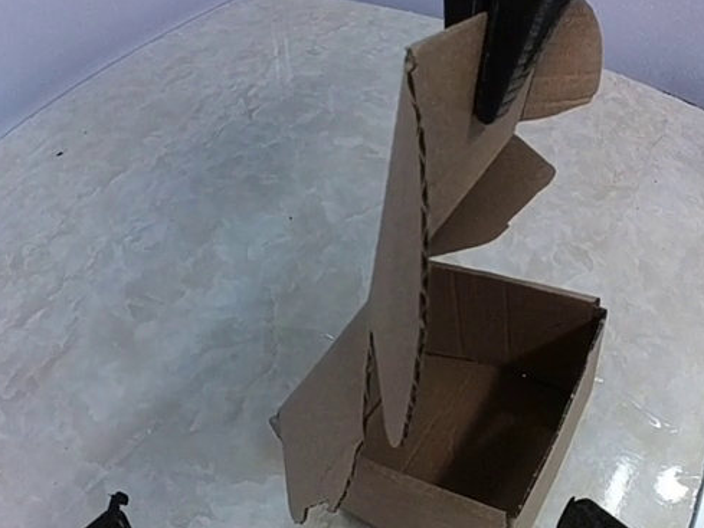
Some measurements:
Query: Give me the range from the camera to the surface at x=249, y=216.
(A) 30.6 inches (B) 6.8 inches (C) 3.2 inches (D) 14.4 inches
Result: D
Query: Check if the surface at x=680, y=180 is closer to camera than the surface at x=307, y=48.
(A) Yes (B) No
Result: A
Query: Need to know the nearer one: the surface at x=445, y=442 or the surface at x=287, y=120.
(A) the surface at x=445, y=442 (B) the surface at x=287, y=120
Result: A
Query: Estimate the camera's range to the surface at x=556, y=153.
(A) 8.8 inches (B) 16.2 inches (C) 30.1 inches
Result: B
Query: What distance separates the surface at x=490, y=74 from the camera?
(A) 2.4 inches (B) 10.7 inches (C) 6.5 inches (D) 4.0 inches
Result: D
